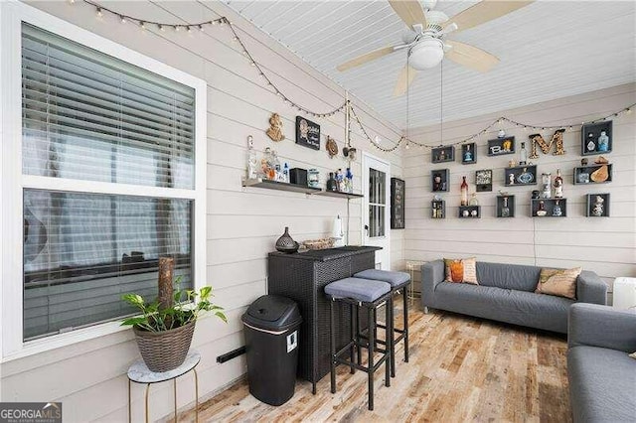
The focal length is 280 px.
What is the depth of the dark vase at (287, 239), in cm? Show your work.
Edges: (287, 226), (287, 253)
Real size ~ 22.7 cm
Size in the image = 253 - 226 = 27 px
Depth = focal length * real size / size in the image = 280 * 22.7 / 27 = 235.4 cm
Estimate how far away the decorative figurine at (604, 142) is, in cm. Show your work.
Edges: (604, 131), (603, 152)
Real size ~ 25.2 cm
Size in the image = sqrt((604 - 603)**2 + (152 - 131)**2) = 21 px
Depth = focal length * real size / size in the image = 280 * 25.2 / 21 = 336.0 cm
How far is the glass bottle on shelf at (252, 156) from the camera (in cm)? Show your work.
Edges: (252, 135), (251, 179)
Real size ~ 35.5 cm
Size in the image = sqrt((252 - 251)**2 + (179 - 135)**2) = 44 px
Depth = focal length * real size / size in the image = 280 * 35.5 / 44 = 225.9 cm
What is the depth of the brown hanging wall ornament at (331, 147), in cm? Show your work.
Edges: (327, 135), (335, 156)
Real size ~ 25.6 cm
Size in the image = sqrt((335 - 327)**2 + (156 - 135)**2) = 22 px
Depth = focal length * real size / size in the image = 280 * 25.6 / 22 = 325.8 cm
